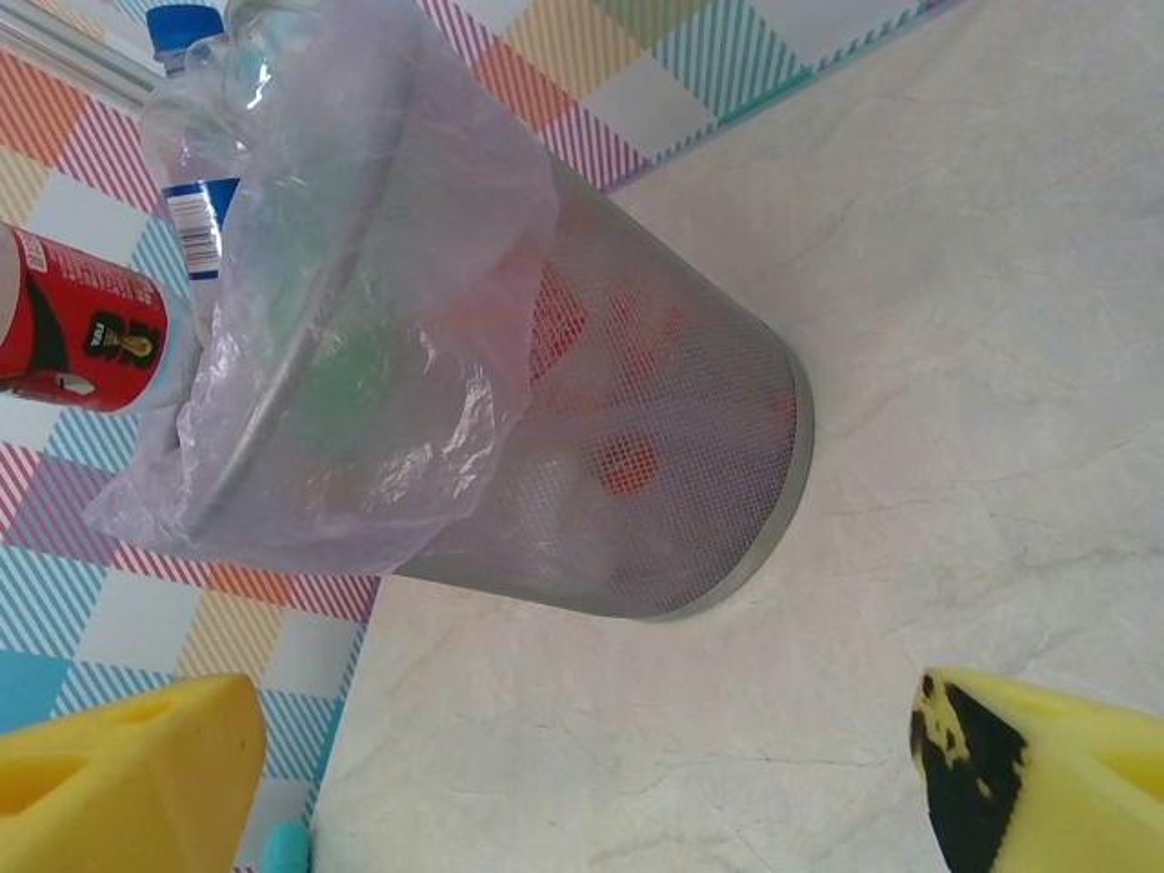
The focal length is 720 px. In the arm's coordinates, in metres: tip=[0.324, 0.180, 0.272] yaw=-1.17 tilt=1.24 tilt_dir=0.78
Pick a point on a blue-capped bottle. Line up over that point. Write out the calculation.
Blue-capped bottle: pixel (188, 33)
Where the gripper would land: right of the picture
Gap right in the picture ≈ -0.147 m
Gap up in the picture ≈ 0.294 m
Picture right, in the arm's axes = (cos(yaw), sin(yaw)) = (cos(-1.17), sin(-1.17)) = (0.390, -0.921)
Picture up, in the arm's axes = (-sin(yaw), cos(yaw)) = (0.921, 0.390)
Move = gap right · picture right + gap up · picture up = -0.147 · (0.390, -0.921) + 0.294 · (0.921, 0.390) = (0.213, 0.250) m
Target = tip + move = (0.324, 0.180) + (0.213, 0.250) = (0.537, 0.430) m
Distance to move = √(0.213² + 0.250²) = 0.328 m
Lined up to begin with (within 0.02 m)? 0.328 ≥ 0.02, so no
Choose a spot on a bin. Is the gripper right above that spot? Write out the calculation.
Bin: pixel (673, 457)
Where the gripper would land: right of the picture
Gap right in the picture ≈ -0.110 m
Gap up in the picture ≈ 0.165 m
Picture right, in the arm's axes = (cos(yaw), sin(yaw)) = (cos(-1.17), sin(-1.17)) = (0.390, -0.921)
Picture up, in the arm's axes = (-sin(yaw), cos(yaw)) = (0.921, 0.390)
Move = gap right · picture right + gap up · picture up = -0.110 · (0.390, -0.921) + 0.165 · (0.921, 0.390) = (0.109, 0.166) m
Target = tip + move = (0.324, 0.180) + (0.109, 0.166) = (0.433, 0.346) m
Distance to move = √(0.109² + 0.166²) = 0.199 m
Lined up (within 0.02 m)? 0.199 ≥ 0.02, so no
